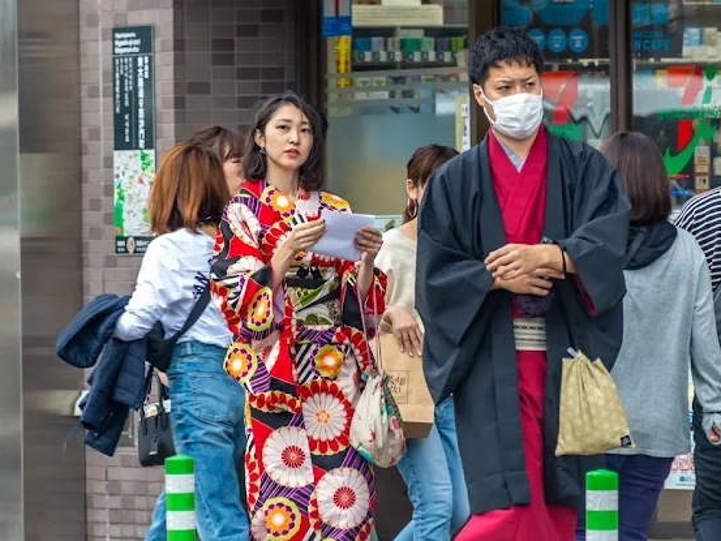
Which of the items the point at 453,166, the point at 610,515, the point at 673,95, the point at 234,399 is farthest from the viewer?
the point at 673,95

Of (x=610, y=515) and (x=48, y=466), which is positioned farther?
(x=48, y=466)

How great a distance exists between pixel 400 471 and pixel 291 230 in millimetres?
3310

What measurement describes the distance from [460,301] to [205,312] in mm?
3979

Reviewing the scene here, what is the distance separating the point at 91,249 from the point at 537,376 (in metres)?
10.0

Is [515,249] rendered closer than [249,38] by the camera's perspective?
Yes

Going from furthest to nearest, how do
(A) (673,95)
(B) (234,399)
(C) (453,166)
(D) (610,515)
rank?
(A) (673,95), (B) (234,399), (C) (453,166), (D) (610,515)

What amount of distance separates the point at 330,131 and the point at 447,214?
1015 centimetres

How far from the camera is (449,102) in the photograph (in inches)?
914

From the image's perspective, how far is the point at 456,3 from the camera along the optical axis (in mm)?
23093

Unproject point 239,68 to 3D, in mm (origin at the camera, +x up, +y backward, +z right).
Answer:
(1020, -23644, -612)

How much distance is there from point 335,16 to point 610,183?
32.6 ft

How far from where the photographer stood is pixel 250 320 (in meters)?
15.9

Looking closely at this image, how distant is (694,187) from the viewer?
2194cm

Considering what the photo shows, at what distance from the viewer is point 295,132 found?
1614 centimetres

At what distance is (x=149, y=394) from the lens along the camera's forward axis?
19104mm

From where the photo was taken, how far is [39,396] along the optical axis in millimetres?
23393

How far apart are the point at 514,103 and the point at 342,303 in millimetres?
2313

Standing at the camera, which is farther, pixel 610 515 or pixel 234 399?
pixel 234 399

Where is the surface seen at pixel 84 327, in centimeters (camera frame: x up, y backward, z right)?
(-22, -1790, -106)

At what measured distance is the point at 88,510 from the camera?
2371 centimetres

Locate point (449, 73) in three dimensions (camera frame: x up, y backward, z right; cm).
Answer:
(97, -2320, 44)

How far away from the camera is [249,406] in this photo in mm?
16141
